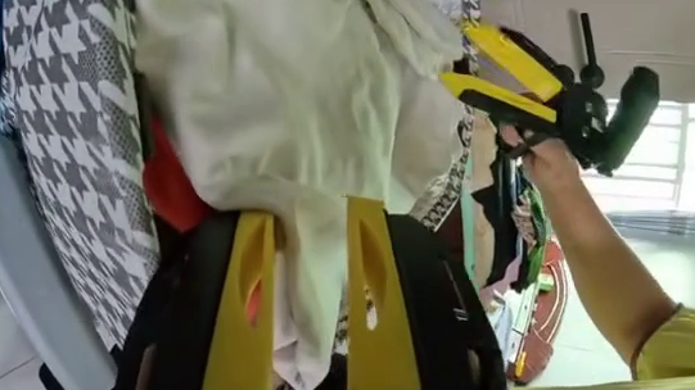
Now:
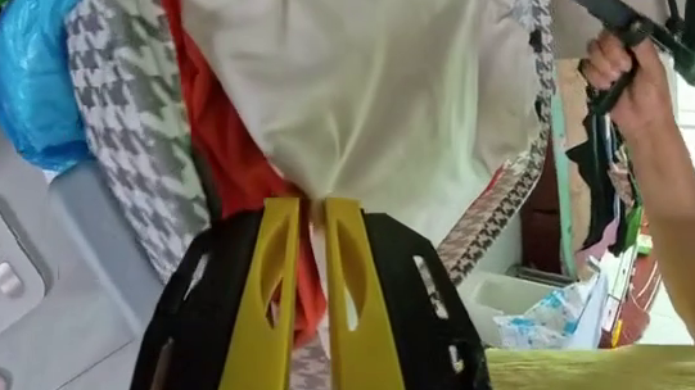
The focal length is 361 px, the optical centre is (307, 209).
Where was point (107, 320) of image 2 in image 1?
[1, 336]
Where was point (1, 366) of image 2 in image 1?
out of view
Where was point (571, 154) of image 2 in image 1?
[476, 196]
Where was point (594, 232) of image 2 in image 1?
[496, 270]
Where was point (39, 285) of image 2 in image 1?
out of view
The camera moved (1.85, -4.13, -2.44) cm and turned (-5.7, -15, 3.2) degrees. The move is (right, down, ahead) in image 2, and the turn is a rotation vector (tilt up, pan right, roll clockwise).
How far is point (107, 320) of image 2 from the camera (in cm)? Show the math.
Match in image 1: (1, 336)
Lens distortion: too large to triangulate
Depth by eye ~ 106.0 cm
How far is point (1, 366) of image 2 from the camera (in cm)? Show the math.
Match in image 1: out of view, so can't triangulate
Depth by eye ~ 84.2 cm
